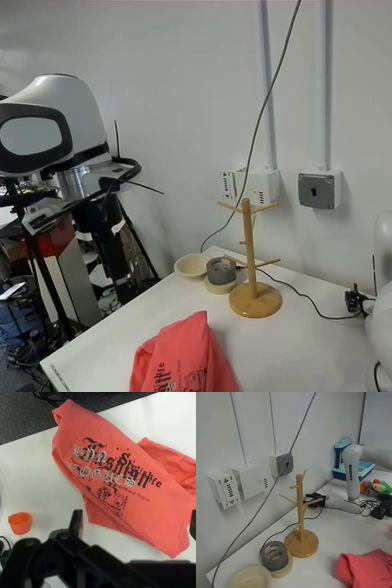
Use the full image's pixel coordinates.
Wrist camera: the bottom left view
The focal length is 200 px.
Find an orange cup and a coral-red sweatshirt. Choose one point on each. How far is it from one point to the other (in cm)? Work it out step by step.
Orange cup: pixel (20, 523), depth ≈ 54.0 cm
Coral-red sweatshirt: pixel (161, 509), depth ≈ 45.8 cm
Difference across the image ≈ 35.9 cm
Depth difference = 54.0 − 45.8 = 8.2 cm
Distance = √(difference across the image² + depth difference²) = √(35.9² + 8.2²) = 36.8 cm
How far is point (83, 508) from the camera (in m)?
0.543
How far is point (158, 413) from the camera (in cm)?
45.0
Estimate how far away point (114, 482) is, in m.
0.450
